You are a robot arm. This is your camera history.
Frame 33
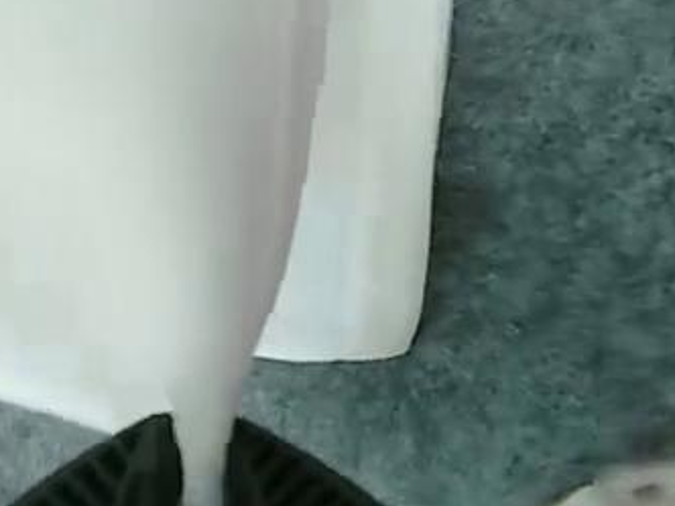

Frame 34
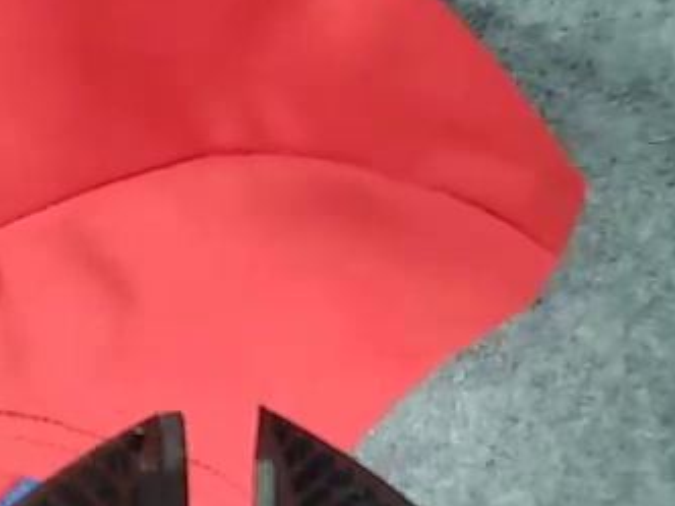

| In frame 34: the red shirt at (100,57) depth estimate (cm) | 12.8 |
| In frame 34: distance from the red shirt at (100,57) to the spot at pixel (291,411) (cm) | 9.1 |
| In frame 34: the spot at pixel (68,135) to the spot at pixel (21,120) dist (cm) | 0.8 |
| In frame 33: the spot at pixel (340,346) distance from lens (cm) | 19.8 |
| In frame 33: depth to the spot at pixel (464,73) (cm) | 18.4 |
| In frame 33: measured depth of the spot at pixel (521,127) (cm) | 18.7 |
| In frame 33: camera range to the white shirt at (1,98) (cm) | 17.5 |
